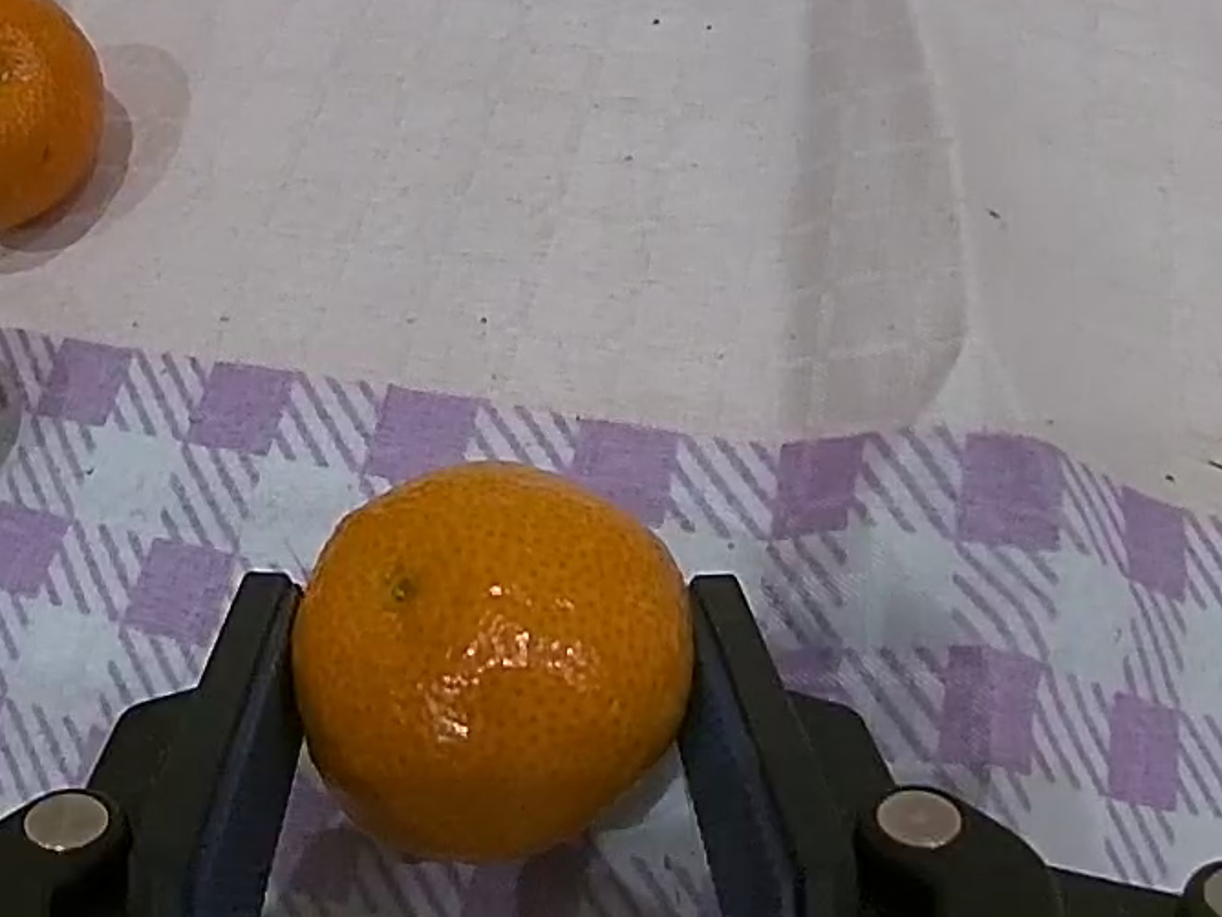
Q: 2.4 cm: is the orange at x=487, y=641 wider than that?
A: yes
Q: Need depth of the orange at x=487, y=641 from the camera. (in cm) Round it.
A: The orange at x=487, y=641 appears at a camera distance of 9 cm.
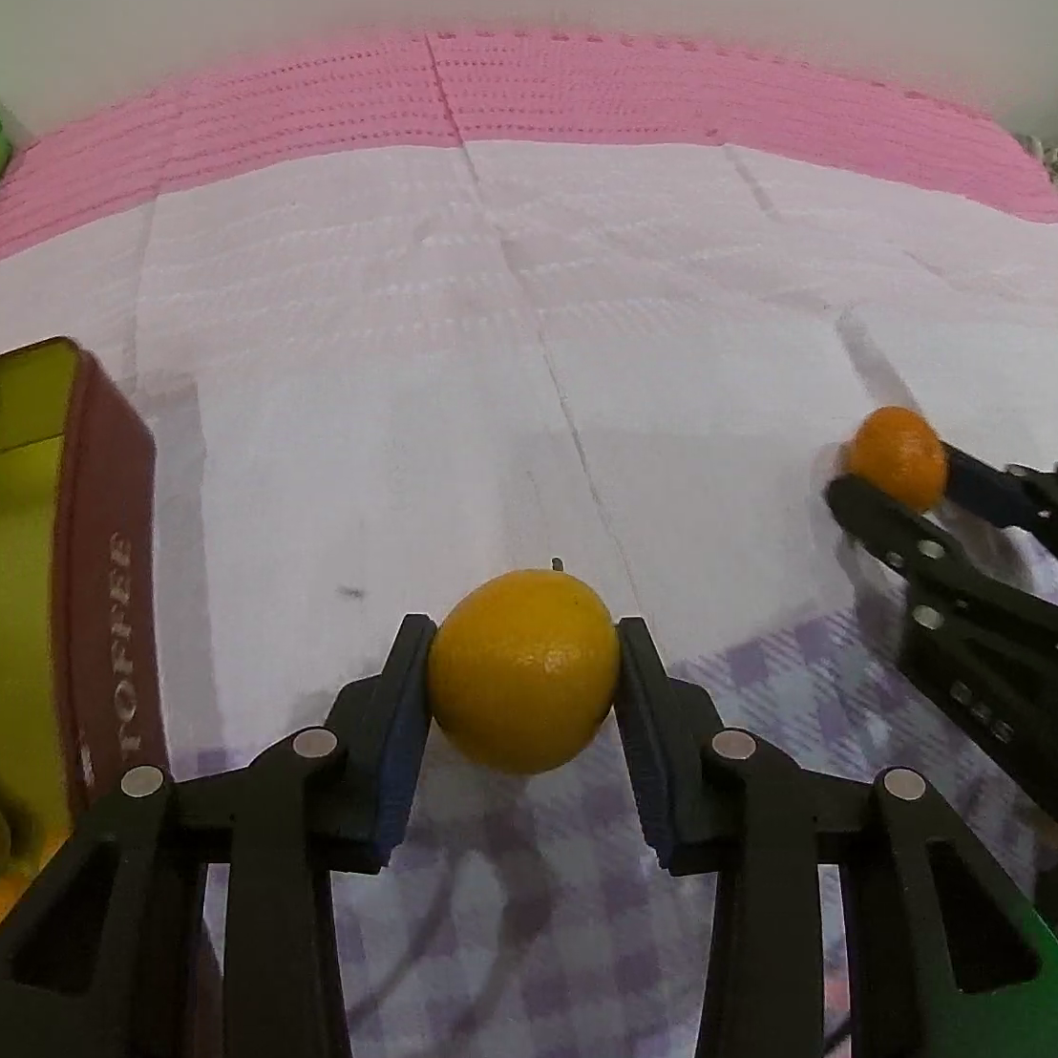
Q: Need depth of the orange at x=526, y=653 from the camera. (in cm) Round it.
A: The orange at x=526, y=653 appears at a camera distance of 9 cm.
